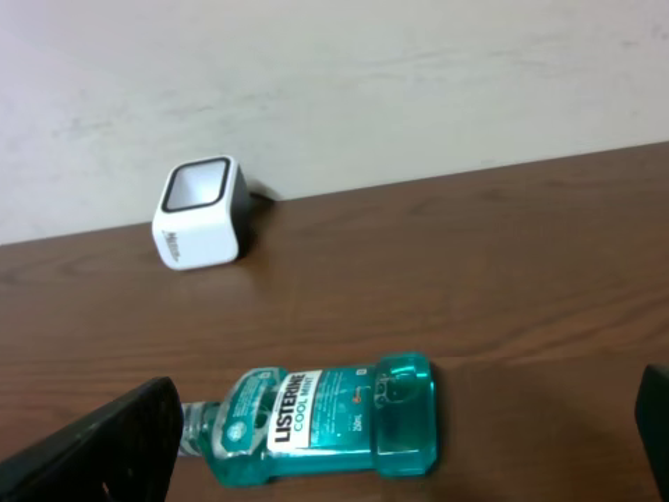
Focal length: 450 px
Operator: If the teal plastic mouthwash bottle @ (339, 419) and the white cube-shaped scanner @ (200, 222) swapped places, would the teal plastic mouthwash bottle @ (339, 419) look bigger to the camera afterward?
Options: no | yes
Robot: no
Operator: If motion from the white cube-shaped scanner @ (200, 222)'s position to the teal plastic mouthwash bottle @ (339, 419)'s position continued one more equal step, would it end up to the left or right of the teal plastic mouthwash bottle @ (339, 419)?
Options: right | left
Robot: right
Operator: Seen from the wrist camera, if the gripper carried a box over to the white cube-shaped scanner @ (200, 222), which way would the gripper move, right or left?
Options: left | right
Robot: left
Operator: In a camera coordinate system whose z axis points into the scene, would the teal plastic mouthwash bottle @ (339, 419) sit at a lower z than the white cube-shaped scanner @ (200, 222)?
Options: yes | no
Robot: yes
